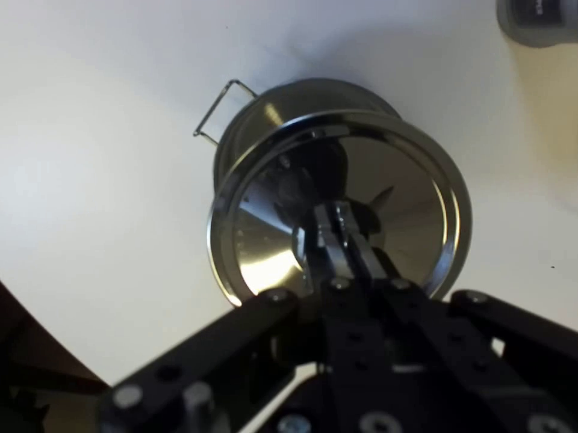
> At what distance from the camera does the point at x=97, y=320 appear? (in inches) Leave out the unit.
12.1
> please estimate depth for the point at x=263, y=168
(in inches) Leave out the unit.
7.0
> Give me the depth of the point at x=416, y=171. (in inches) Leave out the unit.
7.2
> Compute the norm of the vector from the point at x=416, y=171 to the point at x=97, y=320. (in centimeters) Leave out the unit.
24.4
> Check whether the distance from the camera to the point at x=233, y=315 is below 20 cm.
yes
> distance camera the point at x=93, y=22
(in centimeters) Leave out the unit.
22.2
